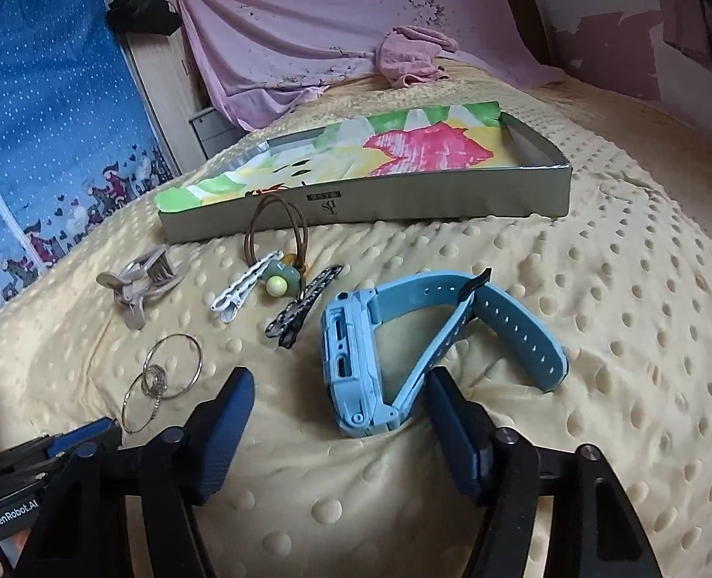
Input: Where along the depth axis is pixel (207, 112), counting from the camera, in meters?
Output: 1.227 m
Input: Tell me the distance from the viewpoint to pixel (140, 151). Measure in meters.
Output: 0.894 m
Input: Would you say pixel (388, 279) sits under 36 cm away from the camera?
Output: yes
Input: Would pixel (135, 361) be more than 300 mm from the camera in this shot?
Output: no
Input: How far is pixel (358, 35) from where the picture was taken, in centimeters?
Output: 116.9 cm
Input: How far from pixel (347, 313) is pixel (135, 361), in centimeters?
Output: 15.9 cm
